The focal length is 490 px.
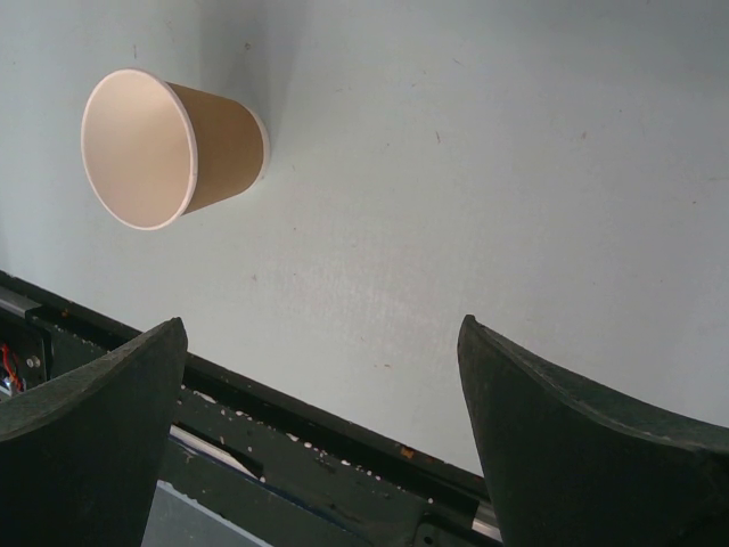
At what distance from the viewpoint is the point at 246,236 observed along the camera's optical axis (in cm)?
36.1

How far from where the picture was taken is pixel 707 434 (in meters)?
0.072

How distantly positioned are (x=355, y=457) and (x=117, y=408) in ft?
0.998

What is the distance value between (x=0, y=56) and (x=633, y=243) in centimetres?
53.1

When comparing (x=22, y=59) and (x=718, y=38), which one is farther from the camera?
(x=22, y=59)

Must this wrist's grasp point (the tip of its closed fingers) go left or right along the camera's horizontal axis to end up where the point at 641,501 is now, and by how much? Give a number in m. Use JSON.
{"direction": "right", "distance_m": 0.050}

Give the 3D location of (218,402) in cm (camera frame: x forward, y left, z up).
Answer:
(41.5, 12.7, -11.2)

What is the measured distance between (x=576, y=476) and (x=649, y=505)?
0.059 ft

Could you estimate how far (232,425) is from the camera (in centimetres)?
41.4

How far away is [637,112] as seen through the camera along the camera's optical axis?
250 millimetres

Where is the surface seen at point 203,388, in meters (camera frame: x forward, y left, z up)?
(0.425, 0.143, -0.101)

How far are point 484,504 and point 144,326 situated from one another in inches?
12.47

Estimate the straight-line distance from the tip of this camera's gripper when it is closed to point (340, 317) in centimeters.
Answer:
19.9

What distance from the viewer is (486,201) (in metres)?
0.288

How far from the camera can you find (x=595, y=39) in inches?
9.81

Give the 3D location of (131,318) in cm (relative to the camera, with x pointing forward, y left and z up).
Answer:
(43.6, 21.5, -4.1)

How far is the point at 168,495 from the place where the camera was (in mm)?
472

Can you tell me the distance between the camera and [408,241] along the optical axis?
31.3cm

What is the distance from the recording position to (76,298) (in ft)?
1.513

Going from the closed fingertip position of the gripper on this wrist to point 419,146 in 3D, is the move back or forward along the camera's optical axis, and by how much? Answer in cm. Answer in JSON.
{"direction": "forward", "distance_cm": 14.7}

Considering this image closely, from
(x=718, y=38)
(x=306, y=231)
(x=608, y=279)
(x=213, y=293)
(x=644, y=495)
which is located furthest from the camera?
(x=213, y=293)

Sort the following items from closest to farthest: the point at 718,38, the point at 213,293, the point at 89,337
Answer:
1. the point at 718,38
2. the point at 213,293
3. the point at 89,337

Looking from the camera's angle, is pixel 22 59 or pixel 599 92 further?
pixel 22 59

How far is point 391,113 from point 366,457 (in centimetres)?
24.8

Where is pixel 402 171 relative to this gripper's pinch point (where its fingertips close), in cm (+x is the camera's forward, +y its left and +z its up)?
(15.4, -3.6, 7.9)

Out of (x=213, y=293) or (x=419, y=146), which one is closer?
(x=419, y=146)

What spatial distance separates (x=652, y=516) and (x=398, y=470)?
323 millimetres
